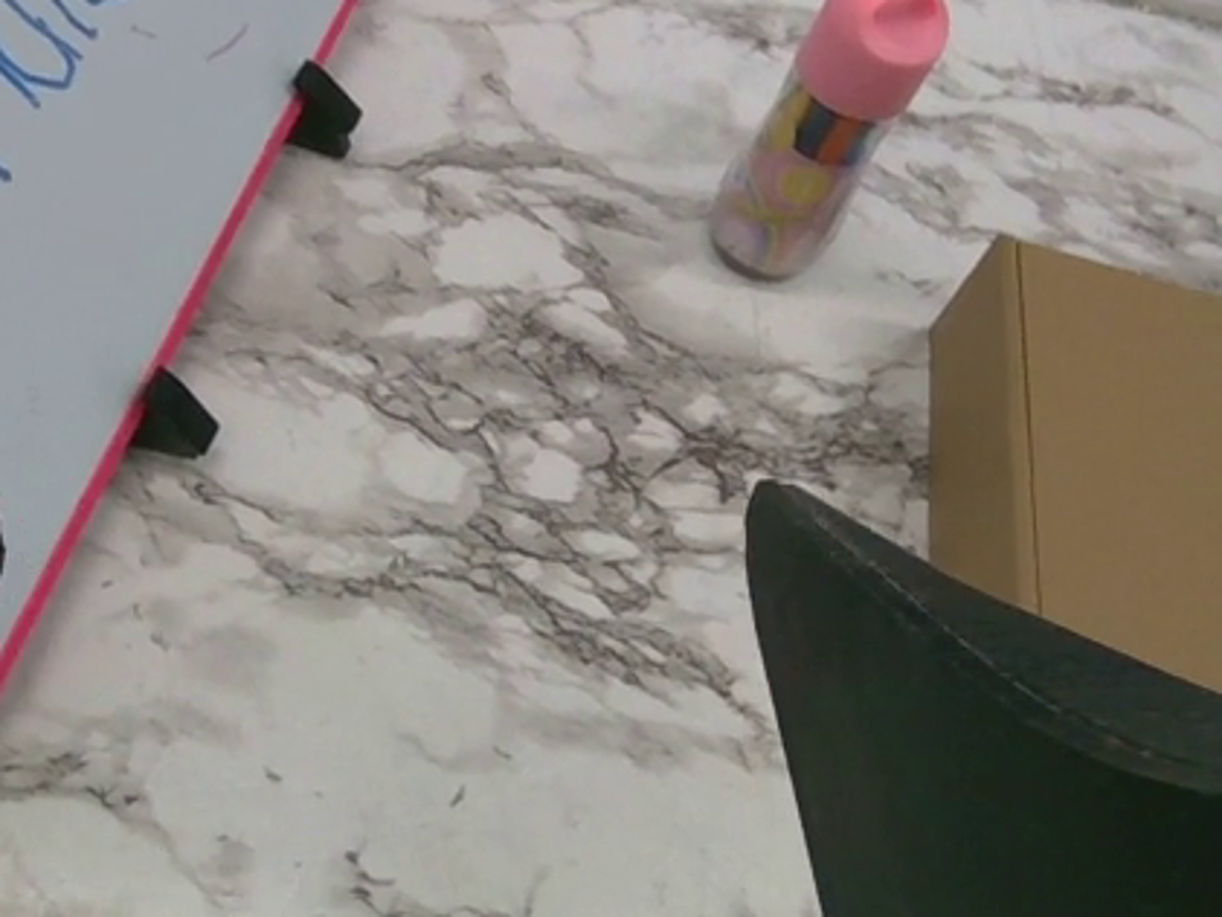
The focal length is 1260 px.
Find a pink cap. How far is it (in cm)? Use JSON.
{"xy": [875, 44], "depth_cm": 40.5}
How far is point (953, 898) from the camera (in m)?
0.09
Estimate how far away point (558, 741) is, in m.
0.39
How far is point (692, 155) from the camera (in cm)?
54.1
